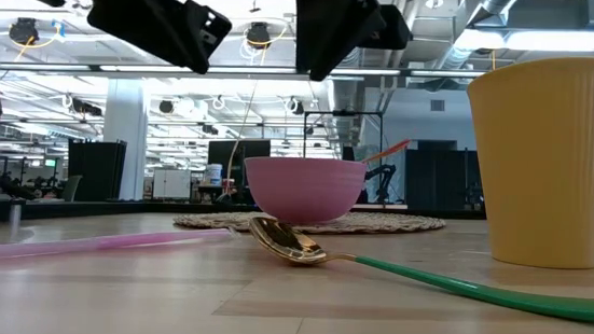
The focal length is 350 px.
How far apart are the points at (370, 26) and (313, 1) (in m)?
0.052
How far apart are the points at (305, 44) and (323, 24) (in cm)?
2.0
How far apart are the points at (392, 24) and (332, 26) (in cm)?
8.5
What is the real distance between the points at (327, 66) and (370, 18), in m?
0.052
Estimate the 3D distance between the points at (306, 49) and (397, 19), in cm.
10.3
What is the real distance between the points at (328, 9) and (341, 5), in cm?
1.0
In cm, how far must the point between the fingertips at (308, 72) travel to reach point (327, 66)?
1.6
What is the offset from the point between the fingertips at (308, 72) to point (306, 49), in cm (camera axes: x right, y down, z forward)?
0.0, -1.4, -1.3
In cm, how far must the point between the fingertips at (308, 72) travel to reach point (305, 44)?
2.1
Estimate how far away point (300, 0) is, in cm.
26.0
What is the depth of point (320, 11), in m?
0.254
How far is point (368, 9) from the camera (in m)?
0.281
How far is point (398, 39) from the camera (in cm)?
32.7
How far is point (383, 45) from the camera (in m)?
0.351
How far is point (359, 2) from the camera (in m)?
0.291
